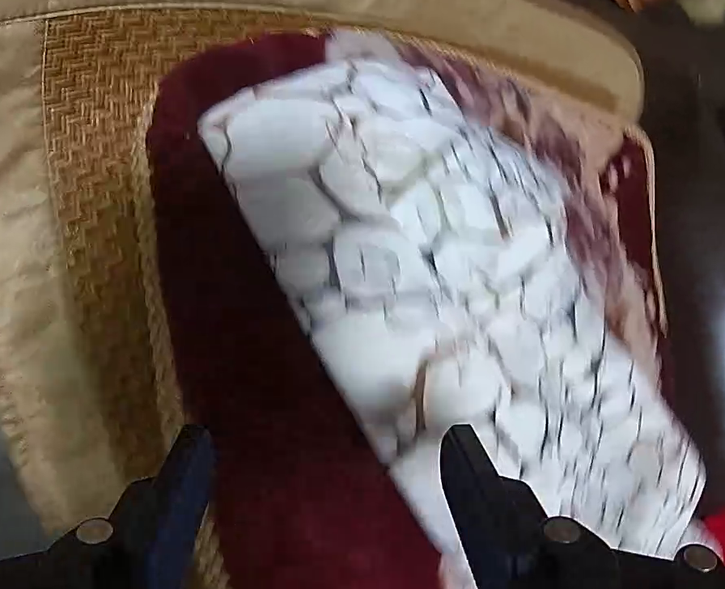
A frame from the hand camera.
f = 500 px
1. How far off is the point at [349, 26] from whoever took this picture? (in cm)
24.7cm.
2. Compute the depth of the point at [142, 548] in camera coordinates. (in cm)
6.9cm.
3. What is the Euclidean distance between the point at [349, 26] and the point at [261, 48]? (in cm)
5.7cm.
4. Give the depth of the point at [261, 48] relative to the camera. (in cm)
21.9cm.
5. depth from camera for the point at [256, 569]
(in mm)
162mm.
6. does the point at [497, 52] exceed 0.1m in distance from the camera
Yes.
